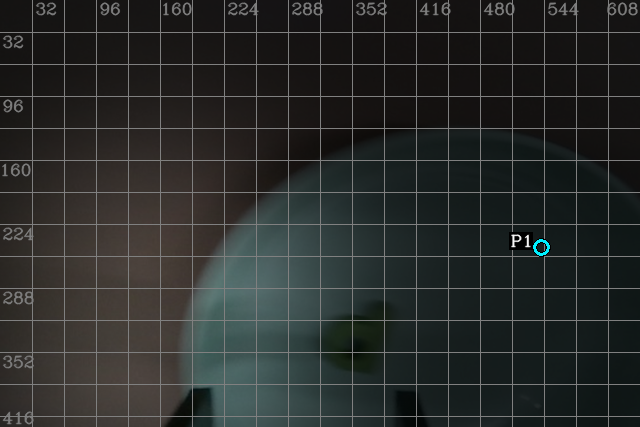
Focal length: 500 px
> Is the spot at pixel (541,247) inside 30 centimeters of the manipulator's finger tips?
Yep.
